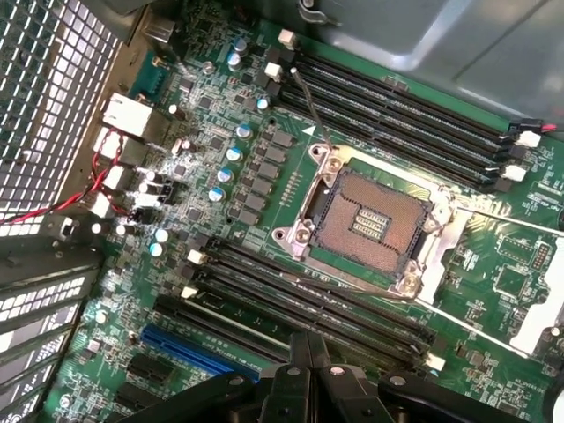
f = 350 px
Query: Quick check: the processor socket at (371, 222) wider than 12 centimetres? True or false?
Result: false
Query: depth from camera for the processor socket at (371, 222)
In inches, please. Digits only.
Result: 8.3
